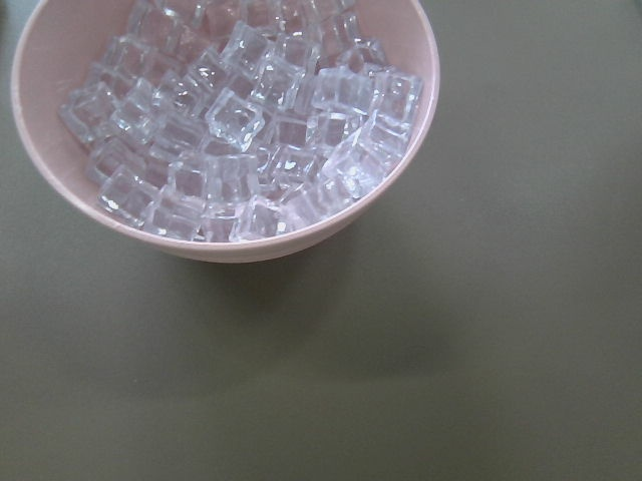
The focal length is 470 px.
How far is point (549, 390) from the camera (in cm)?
27.2
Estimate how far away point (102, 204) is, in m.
0.233
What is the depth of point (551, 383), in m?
0.274
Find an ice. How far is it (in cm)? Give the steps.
Location: (235, 119)
Edges: (211, 106), (257, 133)
Apparent size = sqrt((257 - 211)^2 + (133 - 106)^2) = 53 px
Real size: about 2.9 cm
Depth = focal length * real size / apparent size = 470 * 2.9 / 53 = 25.7 cm
